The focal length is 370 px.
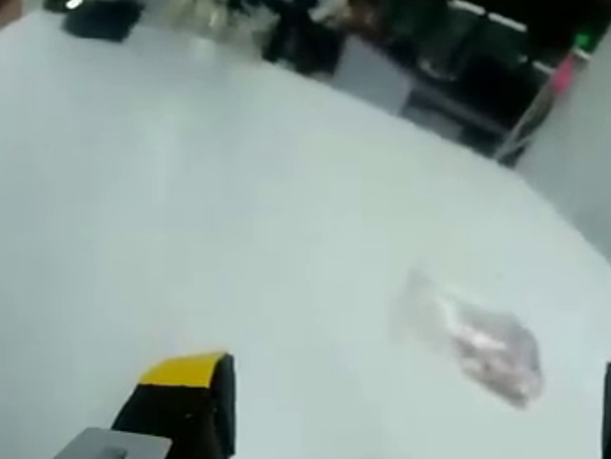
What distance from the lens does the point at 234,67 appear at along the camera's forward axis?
513 mm

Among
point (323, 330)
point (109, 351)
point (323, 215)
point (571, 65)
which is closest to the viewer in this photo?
point (109, 351)

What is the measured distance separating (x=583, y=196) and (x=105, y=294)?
8.502ft

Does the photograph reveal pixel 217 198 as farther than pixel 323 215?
No

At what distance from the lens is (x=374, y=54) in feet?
7.211

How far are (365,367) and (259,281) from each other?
0.256ft

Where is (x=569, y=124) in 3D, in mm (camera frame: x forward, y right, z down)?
(2003, 1783, -711)

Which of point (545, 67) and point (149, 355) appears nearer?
point (149, 355)

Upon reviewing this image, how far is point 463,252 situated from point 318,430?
0.918ft

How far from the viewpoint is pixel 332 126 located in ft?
1.646

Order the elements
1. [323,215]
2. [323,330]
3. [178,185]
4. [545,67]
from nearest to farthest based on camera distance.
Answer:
[323,330] → [178,185] → [323,215] → [545,67]

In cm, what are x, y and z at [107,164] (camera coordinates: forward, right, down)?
(22.9, -14.0, -3.9)

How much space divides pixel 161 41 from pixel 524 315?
22.58 inches

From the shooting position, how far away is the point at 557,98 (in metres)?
2.061

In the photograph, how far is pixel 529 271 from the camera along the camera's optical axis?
414 mm

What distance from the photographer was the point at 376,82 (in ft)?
7.042

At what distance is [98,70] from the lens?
0.314 m

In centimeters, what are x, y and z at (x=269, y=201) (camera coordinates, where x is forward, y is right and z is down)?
(28.9, -2.8, -2.1)

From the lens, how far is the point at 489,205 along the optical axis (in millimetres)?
561

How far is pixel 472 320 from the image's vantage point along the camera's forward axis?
10.72 inches

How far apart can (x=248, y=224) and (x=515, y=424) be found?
226 millimetres

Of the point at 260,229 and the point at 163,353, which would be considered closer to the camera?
the point at 163,353

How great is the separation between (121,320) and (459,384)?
19.9 centimetres
